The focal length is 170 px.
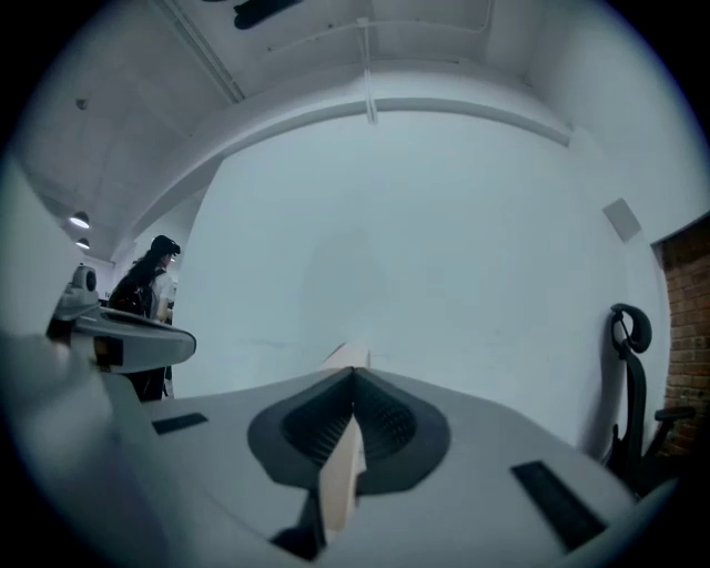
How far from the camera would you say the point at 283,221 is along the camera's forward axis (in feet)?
1.789

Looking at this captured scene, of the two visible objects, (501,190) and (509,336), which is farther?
(501,190)

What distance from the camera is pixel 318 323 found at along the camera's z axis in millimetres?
444

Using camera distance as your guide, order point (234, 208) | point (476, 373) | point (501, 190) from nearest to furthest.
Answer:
point (476, 373), point (501, 190), point (234, 208)

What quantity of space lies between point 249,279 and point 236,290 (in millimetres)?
68

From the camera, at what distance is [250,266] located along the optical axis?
532mm

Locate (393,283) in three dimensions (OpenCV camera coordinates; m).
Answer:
(0.093, -0.004, 0.431)

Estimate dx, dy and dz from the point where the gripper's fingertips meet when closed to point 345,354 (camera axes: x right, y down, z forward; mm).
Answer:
(-24, 125, 303)

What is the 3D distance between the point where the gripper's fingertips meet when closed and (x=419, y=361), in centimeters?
34.1

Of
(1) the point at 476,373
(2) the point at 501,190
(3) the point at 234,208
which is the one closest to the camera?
(1) the point at 476,373

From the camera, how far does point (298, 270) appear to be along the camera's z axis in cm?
49.1

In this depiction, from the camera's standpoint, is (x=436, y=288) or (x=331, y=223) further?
(x=331, y=223)

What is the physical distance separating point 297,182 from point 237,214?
0.306m

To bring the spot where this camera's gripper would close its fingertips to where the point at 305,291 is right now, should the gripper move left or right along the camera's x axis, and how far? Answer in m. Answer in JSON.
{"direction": "left", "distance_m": 0.143}

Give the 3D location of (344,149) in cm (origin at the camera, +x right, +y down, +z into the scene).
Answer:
(-5.4, -55.9, 57.6)

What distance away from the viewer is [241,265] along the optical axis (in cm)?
54.2

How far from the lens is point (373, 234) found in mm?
471

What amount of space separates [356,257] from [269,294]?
299 mm

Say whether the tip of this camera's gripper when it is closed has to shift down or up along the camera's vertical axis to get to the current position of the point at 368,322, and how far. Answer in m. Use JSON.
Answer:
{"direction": "down", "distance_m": 0.042}

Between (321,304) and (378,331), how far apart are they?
172 mm

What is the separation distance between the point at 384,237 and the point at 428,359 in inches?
13.59

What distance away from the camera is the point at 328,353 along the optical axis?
420mm

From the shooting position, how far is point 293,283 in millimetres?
485

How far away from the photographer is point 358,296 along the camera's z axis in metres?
0.440

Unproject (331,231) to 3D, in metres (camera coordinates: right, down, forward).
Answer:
(-0.081, -0.166, 0.499)

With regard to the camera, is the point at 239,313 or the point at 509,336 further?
the point at 239,313

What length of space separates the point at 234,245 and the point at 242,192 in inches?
11.63
